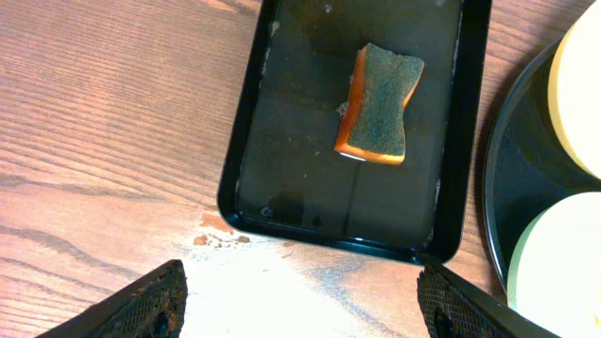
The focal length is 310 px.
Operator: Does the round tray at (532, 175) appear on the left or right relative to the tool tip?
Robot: right
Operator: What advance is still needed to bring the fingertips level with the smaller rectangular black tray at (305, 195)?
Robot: 155mm
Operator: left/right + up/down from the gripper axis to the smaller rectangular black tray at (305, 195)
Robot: 3mm to the right, 64mm down
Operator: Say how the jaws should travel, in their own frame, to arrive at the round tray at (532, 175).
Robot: 211mm to the right, 54mm down, 176mm forward
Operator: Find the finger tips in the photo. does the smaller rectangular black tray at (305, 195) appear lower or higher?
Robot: higher
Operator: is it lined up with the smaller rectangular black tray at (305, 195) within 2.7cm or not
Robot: no
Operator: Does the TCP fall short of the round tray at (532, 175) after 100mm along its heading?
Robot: yes
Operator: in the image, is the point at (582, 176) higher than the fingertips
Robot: yes
